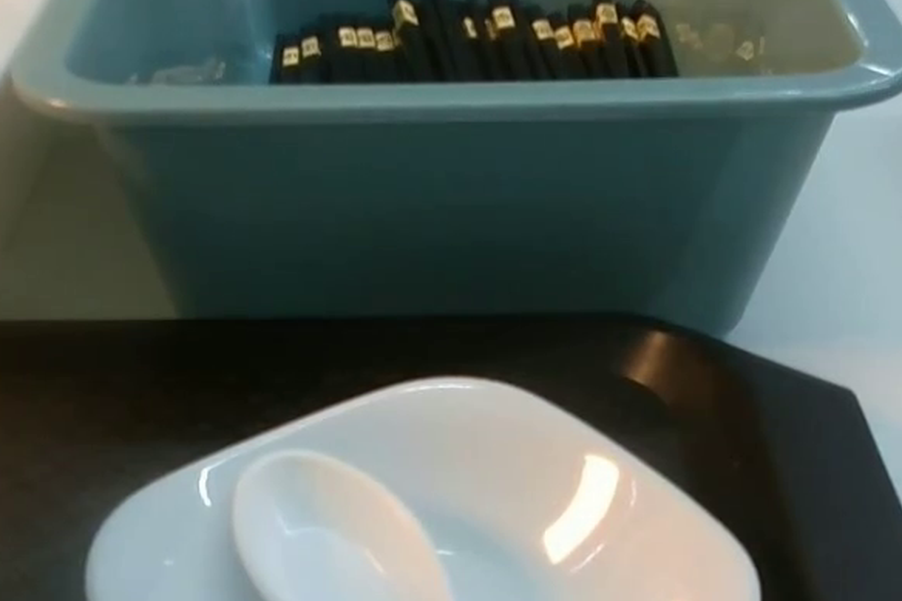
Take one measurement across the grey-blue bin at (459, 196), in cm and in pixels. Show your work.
Real size ≈ 18.2 cm
Opposite edges: (94, 129), (827, 129)
Size in pixels = 827 − 94 = 733 px
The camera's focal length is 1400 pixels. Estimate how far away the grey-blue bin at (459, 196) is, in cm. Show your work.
Distance = focal length × real size / size in pixels = 1400 × 18.2 / 733 = 34.8 cm
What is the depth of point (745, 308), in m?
0.439
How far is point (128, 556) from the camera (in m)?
0.282
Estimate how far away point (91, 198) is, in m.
0.475
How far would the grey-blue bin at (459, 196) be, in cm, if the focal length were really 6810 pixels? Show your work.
Distance = focal length × real size / size in pixels = 6810 × 18.2 / 733 = 169.1 cm
